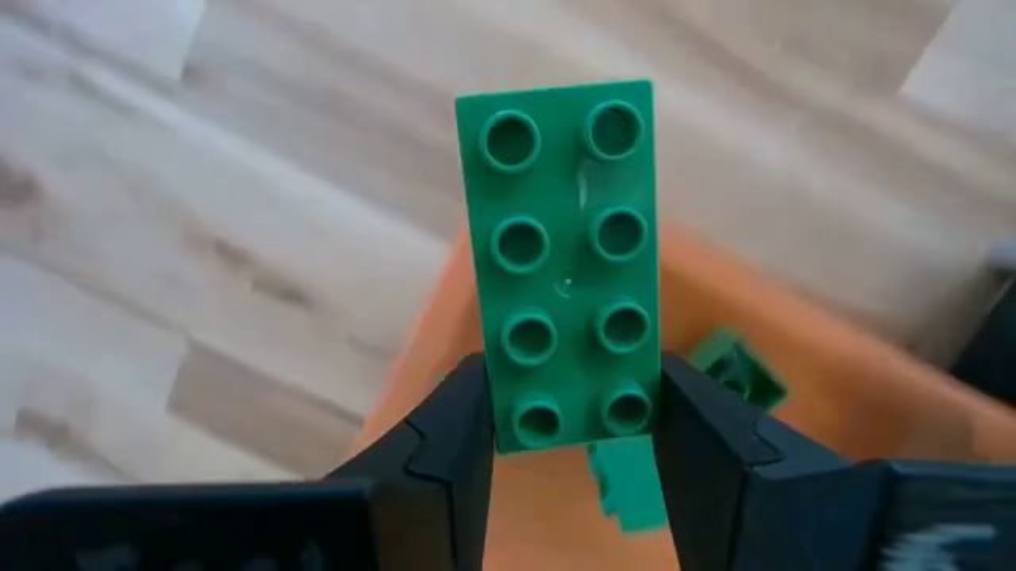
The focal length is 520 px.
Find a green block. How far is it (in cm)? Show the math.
Location: (556, 143)
Edge pixels: (553, 89), (583, 442)
Size in pixels = √((583 - 553)² + (442 - 89)²) = 354 px
Actual size ≈ 6.0 cm
Distance from the camera = focal length × actual size / size in pixels = 520 × 6.0 / 354 = 8.8 cm
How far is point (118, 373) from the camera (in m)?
0.235
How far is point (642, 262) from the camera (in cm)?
8.6
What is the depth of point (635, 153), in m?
0.082
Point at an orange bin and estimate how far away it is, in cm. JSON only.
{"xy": [877, 405], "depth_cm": 21.8}
